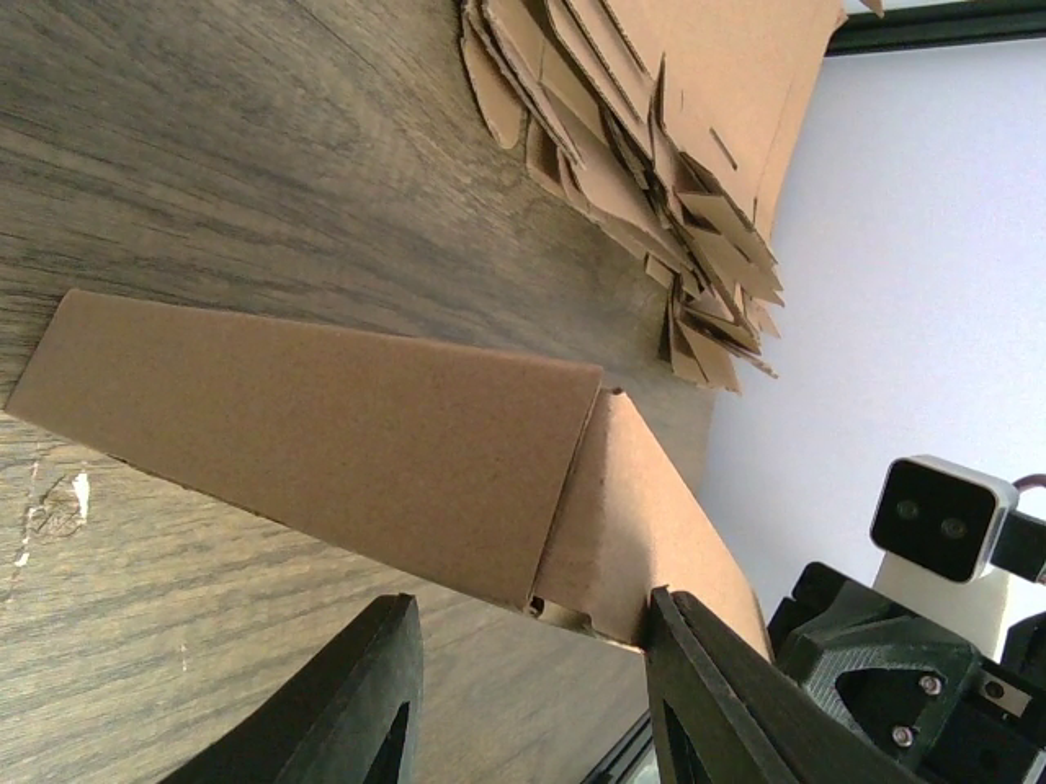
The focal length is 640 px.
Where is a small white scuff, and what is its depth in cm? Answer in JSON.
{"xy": [82, 485], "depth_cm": 15.2}
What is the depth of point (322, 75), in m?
0.19
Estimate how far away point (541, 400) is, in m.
0.08
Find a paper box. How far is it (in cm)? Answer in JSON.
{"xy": [514, 482], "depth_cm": 8.0}
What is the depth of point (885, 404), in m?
0.66
